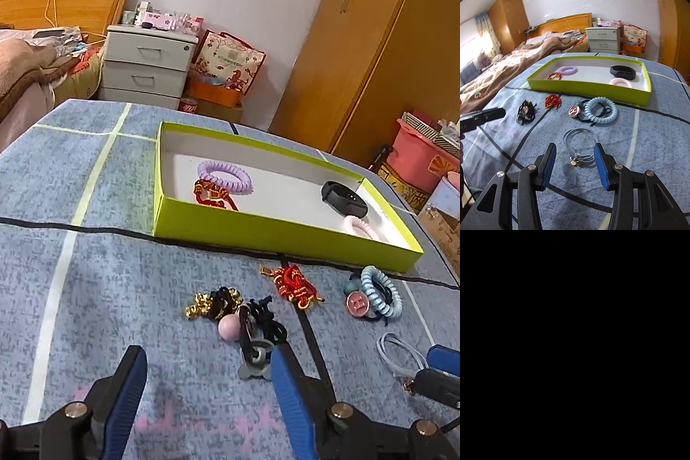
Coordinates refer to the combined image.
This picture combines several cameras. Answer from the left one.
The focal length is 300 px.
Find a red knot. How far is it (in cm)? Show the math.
Pixel: (292, 285)
Endpoints: (280, 295), (304, 275)
Size in the image = sqrt((304 - 280)^2 + (295 - 275)^2) = 31 px
Real size: about 2.2 cm
Distance from the camera = focal length * real size / size in the image = 300 * 2.2 / 31 = 21.3 cm
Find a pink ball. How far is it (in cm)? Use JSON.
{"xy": [231, 324], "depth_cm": 15.9}
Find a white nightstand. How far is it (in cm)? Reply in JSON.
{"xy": [146, 64], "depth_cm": 103.2}
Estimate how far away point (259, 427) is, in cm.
13.4
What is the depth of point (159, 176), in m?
0.198
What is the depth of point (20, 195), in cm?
19.1
